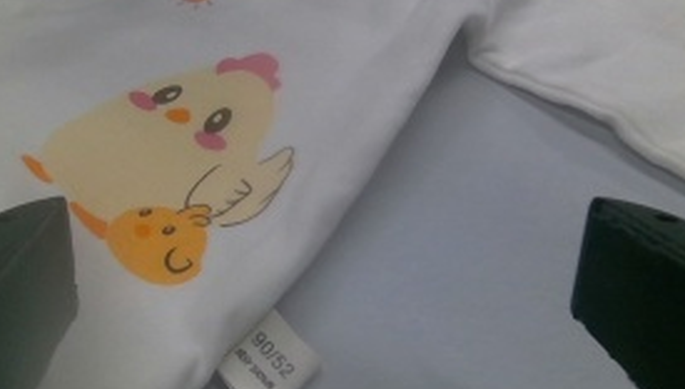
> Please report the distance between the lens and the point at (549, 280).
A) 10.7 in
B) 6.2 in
B)
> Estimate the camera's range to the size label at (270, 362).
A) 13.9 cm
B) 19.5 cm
A)
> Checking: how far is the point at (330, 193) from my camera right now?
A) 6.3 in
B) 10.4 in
A)
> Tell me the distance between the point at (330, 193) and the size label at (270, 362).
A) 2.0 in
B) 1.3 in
A)
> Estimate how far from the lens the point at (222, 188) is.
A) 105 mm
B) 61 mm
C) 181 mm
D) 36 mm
C)
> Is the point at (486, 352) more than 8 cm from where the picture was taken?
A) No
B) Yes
B)
